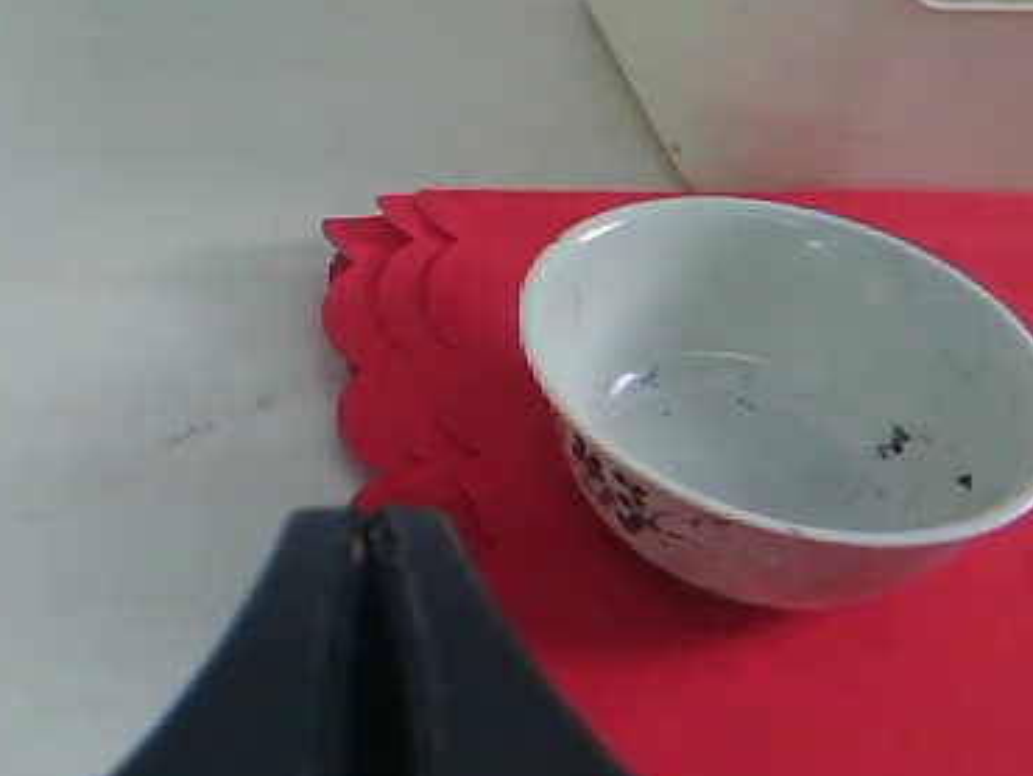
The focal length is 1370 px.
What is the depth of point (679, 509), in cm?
27.6
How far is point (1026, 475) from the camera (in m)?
0.283
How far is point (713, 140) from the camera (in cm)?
45.8
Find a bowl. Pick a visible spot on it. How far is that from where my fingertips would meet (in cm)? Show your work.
Where the fingertips would meet: at (383, 607), depth ≈ 12.0 cm
Bowl: at (799, 408), depth ≈ 35.4 cm
Ahead = object depth − fingertip depth = 35.4 − 12.0 = 23.4 cm
Right of the fingertips ≈ 11.0 cm
Down from the fingertips ≈ 1.1 cm
Total distance = √(ahead² + right² + down²) = √(23.4² + 11.0² + 1.1²) = 25.9 cm
